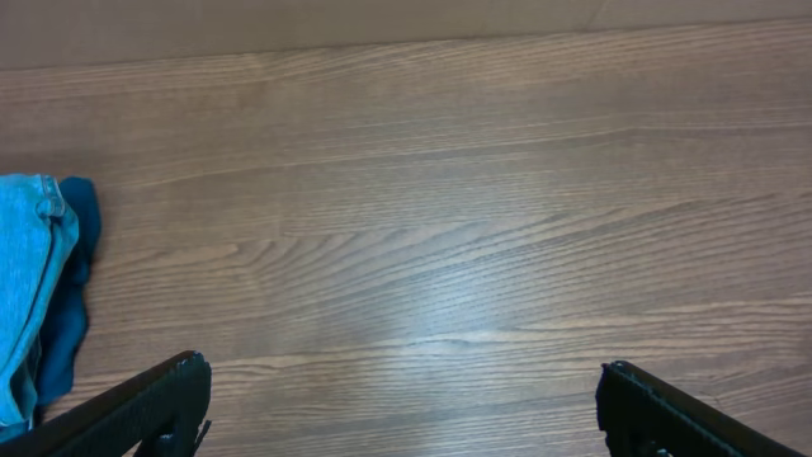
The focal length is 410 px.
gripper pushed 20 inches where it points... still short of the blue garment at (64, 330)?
No
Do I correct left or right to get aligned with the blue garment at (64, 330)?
Left
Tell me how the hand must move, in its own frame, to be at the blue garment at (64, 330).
Left: 13.0 inches, down: 7.4 inches, forward: 9.3 inches
